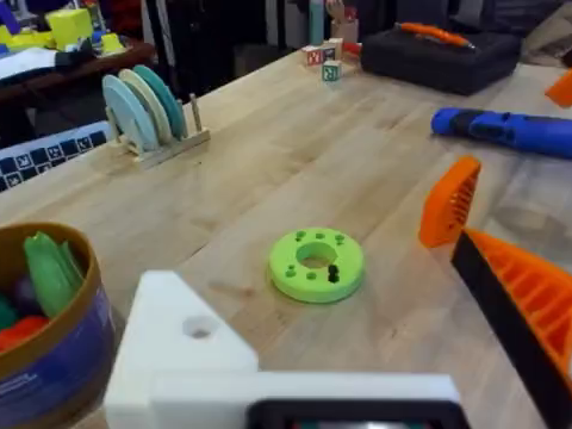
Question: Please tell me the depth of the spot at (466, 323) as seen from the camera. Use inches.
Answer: about 14.4 in

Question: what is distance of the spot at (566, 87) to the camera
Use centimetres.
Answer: about 33.6 cm

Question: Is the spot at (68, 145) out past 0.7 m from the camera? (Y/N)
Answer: Y

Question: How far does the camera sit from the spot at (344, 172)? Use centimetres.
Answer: about 57.0 cm

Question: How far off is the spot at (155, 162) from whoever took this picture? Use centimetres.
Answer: about 60.8 cm

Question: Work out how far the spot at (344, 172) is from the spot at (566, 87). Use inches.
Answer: about 10.6 in

